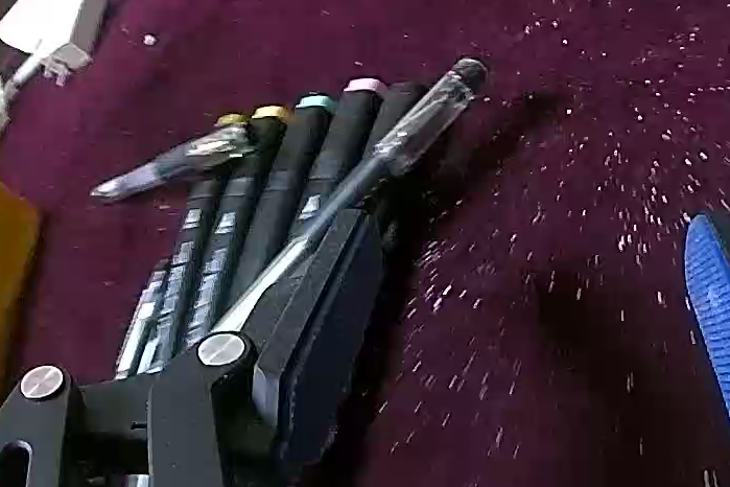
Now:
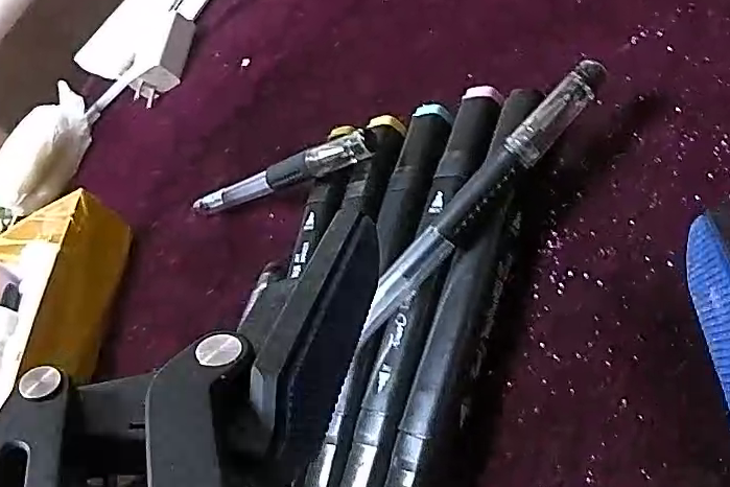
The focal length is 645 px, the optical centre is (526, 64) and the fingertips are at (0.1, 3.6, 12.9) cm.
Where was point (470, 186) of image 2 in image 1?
[340, 192]
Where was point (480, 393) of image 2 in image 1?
[350, 413]
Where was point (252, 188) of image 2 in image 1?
[143, 179]
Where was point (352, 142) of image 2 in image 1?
[235, 135]
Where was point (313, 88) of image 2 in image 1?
[214, 69]
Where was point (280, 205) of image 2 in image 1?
[169, 197]
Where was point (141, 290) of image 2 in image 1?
[47, 280]
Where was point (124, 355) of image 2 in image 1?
[33, 349]
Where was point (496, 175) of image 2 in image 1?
[367, 182]
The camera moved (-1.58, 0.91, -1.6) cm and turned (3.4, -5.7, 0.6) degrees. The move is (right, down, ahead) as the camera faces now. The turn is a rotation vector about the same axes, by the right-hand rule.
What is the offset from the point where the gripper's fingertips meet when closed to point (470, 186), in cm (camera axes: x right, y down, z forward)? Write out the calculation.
Same point in image 1: (340, 192)
Lens distortion: too large to triangulate
Estimated depth ≈ 17.3 cm
Right of the camera = (x - centre x) * depth / focal length = (470 - 526) * 17.3 / 645 = -1.5 cm
Down from the camera = (y - centre y) * depth / focal length = (186 - 64) * 17.3 / 645 = 3.3 cm
From the fingertips = (right, down, depth) - fingertips = (-1.5, 3.3, 17.3) - (0.1, 3.6, 12.9) = (-1.6, -0.3, 4.4) cm
Between the fingers? no
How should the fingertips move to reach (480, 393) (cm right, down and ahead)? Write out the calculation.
Same point in image 1: (350, 413)
Lens distortion: too large to triangulate
Estimated depth ≈ 15.4 cm
Right of the camera ≈ -1.2 cm
Down from the camera ≈ 8.7 cm
From the fingertips = (right, down, depth) - fingertips = (-1.2, 8.7, 15.4) - (0.1, 3.6, 12.9) = (-1.3, 5.1, 2.5) cm
Between the fingers? no
